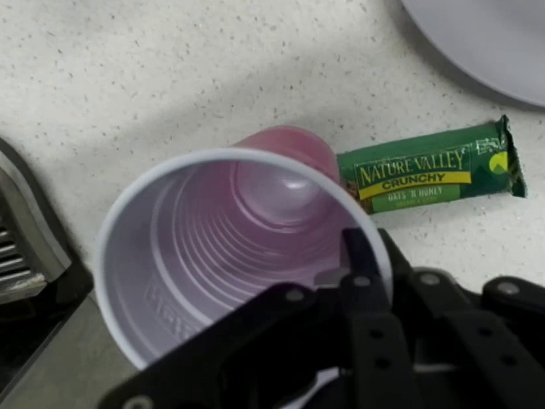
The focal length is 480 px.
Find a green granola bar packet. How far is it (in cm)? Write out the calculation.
Position in the image: (455, 164)
Edge pixels: (422, 136), (438, 202)
Apparent span = sqrt((438 - 422)**2 + (202 - 136)**2) = 68 px
Physical span ~ 4.1 cm
Depth = focal length * physical span / apparent span = 480 * 4.1 / 68 = 28.9 cm
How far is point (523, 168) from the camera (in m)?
0.296
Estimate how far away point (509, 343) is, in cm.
9.4
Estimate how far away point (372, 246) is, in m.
0.144
